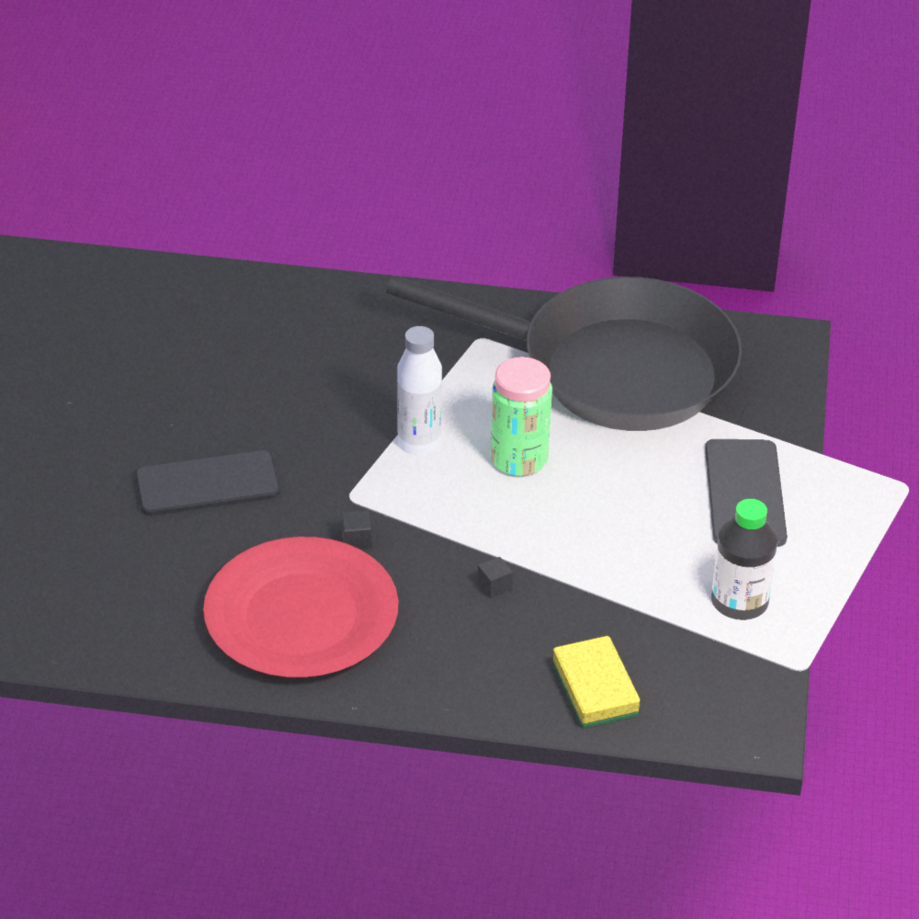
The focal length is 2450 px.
[request] Say how far the sponge @ (595, 682) is from pixel (674, 296). (in feet) Round it.
[reply] approximately 2 ft
[request] Range to pixel (674, 296) in feet? Round it.
[reply] approximately 9 ft
[request] Which is farther out, pixel (65, 873) or pixel (282, 653)?
[reply] pixel (65, 873)
[request] What's the straight distance from the phone @ (743, 480) over to pixel (282, 653) in feet? Round it.
[reply] approximately 2 ft
[request] Distance of the phone @ (743, 480) from the lens in feet? Round it.
[reply] approximately 9 ft
[request] i need the depth for the bottle @ (419, 394)
(in feet) Round it.
[reply] approximately 9 ft
[request] Distance from camera to the sponge @ (595, 682): does it exceed 3 ft?
[reply] yes
